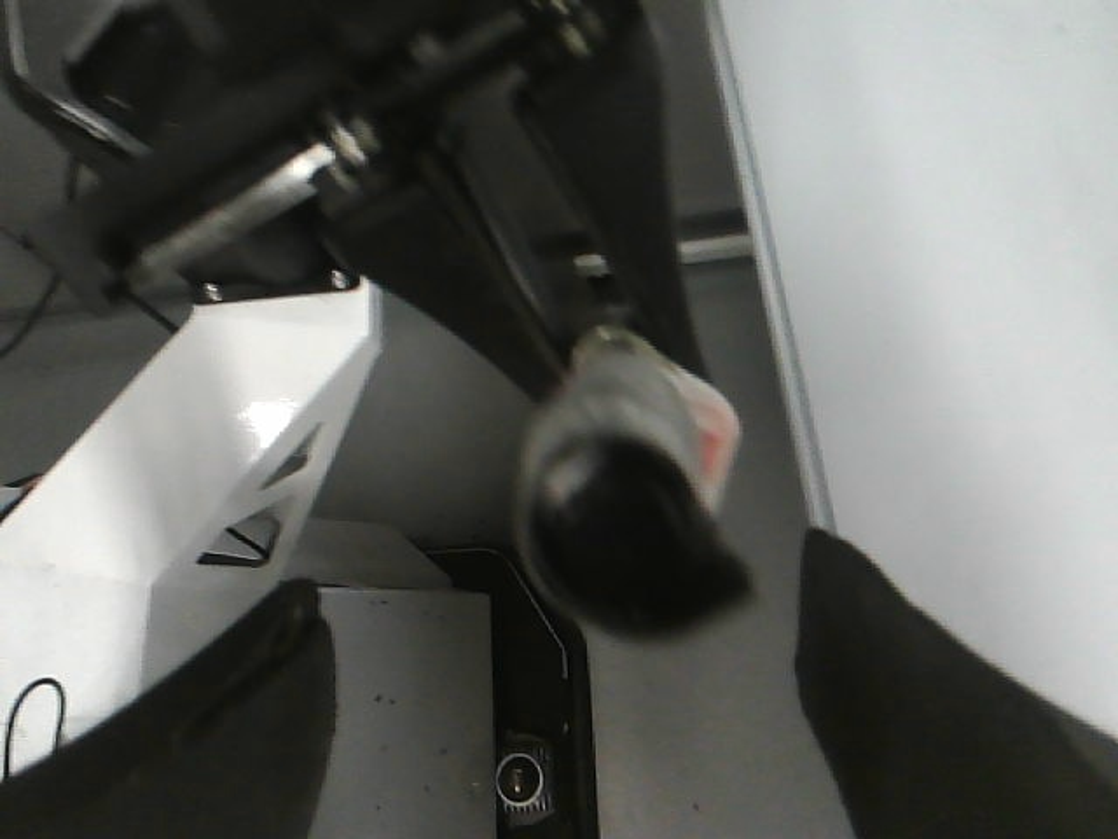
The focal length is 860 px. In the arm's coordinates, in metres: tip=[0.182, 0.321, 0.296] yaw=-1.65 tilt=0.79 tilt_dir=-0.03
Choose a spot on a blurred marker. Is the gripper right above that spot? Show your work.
Blurred marker: at (631, 481)
Spot straight below the gripper: (575, 635)
Error right in the image ≈ 0.008 m
Error up in the image ≈ 0.012 m
Image right, in the arm's axes = (cos(yaw), sin(yaw)) = (cos(-1.65), sin(-1.65)) = (-0.079, -0.997)
Image up, in the arm's axes = (-sin(yaw), cos(yaw)) = (0.997, -0.079)
Move = error right × image right + error up × image up = 0.008 × (-0.079, -0.997) + 0.012 × (0.997, -0.079) = (0.011, -0.009) m
Target = tip + move = (0.182, 0.321) + (0.011, -0.009) = (0.193, 0.312) m
Distance to move = √(0.011² + (-0.009)²) = 0.014 m
Lined up (within 0.02 m)? 0.014 < 0.02, so yes
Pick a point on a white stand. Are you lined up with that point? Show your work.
White stand: at (210, 437)
Spot straight below the gripper: (575, 635)
Error right in the image ≈ -0.225 m
Error up in the image ≈ 0.172 m
Image right, in the arm's axes = (cos(yaw), sin(yaw)) = (cos(-1.65), sin(-1.65)) = (-0.079, -0.997)
Image up, in the arm's axes = (-sin(yaw), cos(yaw)) = (0.997, -0.079)
Move = error right × image right + error up × image up = -0.225 × (-0.079, -0.997) + 0.172 × (0.997, -0.079) = (0.189, 0.211) m
Target = tip + move = (0.182, 0.321) + (0.189, 0.211) = (0.371, 0.532) m
Distance to move = √(0.189² + 0.211²) = 0.283 m
Lined up (within 0.02 m)? 0.283 ≥ 0.02, so no
